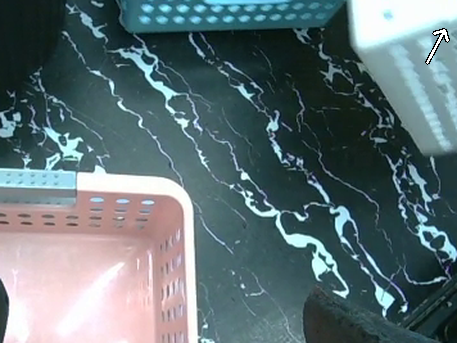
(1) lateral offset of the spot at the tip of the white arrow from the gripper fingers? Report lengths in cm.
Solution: right: 15.3cm
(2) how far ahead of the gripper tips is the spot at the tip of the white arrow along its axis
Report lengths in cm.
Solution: 17.4cm
